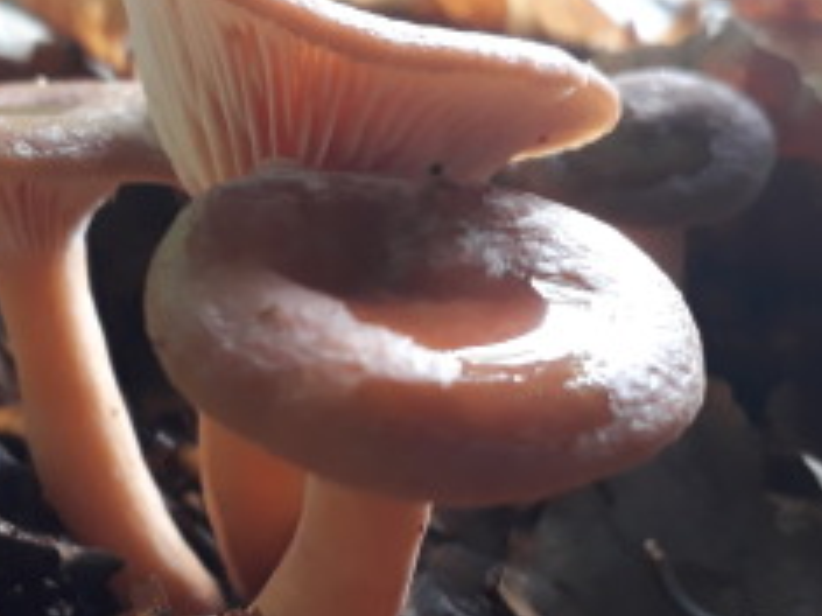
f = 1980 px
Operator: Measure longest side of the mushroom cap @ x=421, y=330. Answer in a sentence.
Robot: The true length of the mushroom cap @ x=421, y=330, not its pixel size, is 41 mm.
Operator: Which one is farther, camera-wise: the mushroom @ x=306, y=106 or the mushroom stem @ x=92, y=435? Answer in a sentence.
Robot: Of the pair the mushroom @ x=306, y=106 and the mushroom stem @ x=92, y=435, the one farther out is the mushroom stem.
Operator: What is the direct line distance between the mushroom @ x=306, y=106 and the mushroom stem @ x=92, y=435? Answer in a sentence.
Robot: Between the mushroom @ x=306, y=106 and the mushroom stem @ x=92, y=435, the distance is 47 mm.
